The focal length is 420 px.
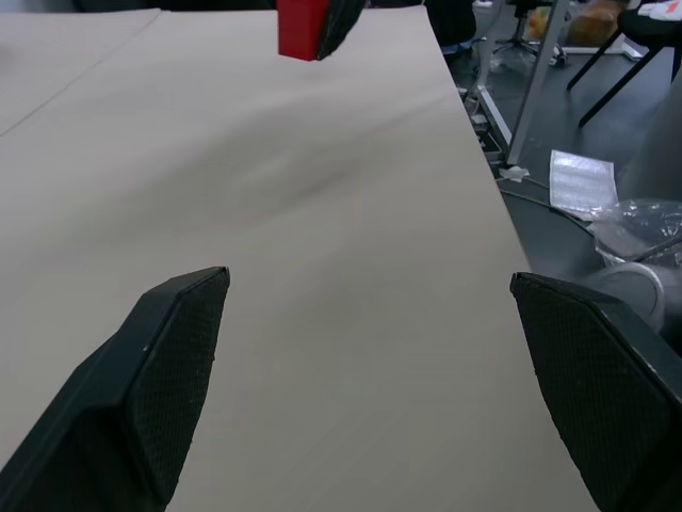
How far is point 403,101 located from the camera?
1.290 feet

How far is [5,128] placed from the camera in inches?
15.48

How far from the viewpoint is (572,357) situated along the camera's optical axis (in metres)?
0.08

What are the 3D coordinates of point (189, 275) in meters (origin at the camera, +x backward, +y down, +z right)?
(-0.095, 0.004, -0.034)

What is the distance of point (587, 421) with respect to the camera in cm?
7.1

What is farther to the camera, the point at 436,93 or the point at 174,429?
the point at 436,93

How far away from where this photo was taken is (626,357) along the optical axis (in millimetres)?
64

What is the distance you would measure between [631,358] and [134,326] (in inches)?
3.04

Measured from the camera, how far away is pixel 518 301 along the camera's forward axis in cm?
10.0

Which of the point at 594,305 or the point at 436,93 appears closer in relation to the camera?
the point at 594,305

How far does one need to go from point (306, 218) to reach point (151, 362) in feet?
0.68

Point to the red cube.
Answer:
(303, 28)

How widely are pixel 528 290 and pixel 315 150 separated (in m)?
0.26

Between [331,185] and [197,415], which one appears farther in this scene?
[331,185]

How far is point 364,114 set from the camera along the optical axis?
376 millimetres

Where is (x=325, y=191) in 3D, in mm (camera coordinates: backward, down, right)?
(-285, -45, -11)

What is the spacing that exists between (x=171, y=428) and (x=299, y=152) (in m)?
0.28

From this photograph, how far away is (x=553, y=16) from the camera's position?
1167 mm
